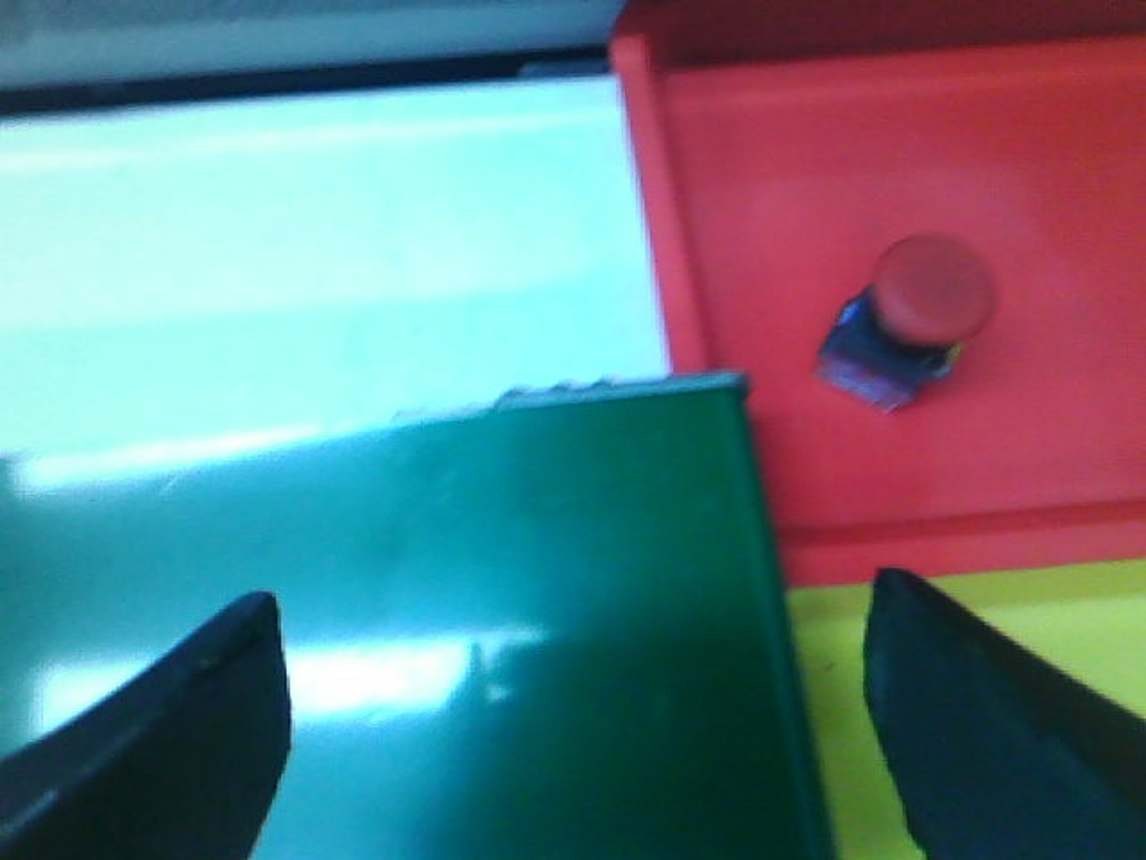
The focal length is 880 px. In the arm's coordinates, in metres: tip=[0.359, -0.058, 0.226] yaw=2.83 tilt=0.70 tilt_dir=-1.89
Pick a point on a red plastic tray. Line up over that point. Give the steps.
Red plastic tray: at (801, 142)
Spot straight below the gripper: (588, 691)
Error right in the picture ≈ 0.098 m
Error up in the picture ≈ 0.227 m
Picture right, in the arm's axes = (cos(yaw), sin(yaw)) = (cos(2.83), sin(2.83)) = (-0.952, 0.307)
Picture up, in the arm's axes = (-sin(yaw), cos(yaw)) = (-0.307, -0.952)
Move = error right * picture right + error up * picture up = 0.098 * (-0.952, 0.307) + 0.227 * (-0.307, -0.952) = (-0.163, -0.186) m
Goal = tip + move = (0.359, -0.058) + (-0.163, -0.186) = (0.196, -0.244) m
Length of the move = sqrt((-0.163)^2 + (-0.186)^2) = 0.247 m
Lined up before moving (within 0.02 m)? 0.247 >= 0.02, so no
